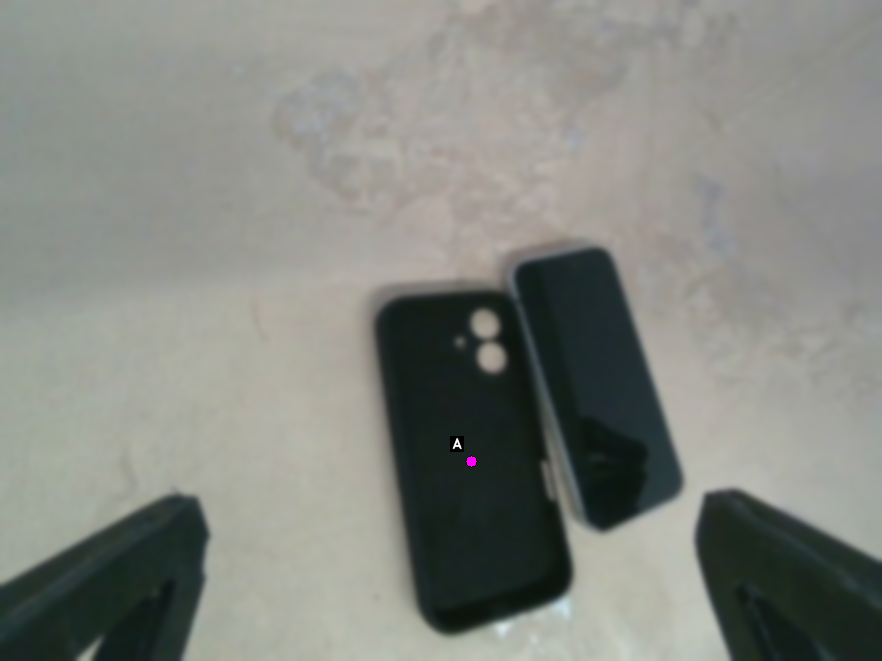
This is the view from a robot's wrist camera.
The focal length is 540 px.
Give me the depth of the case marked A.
0.255 m
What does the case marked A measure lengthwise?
0.152 m
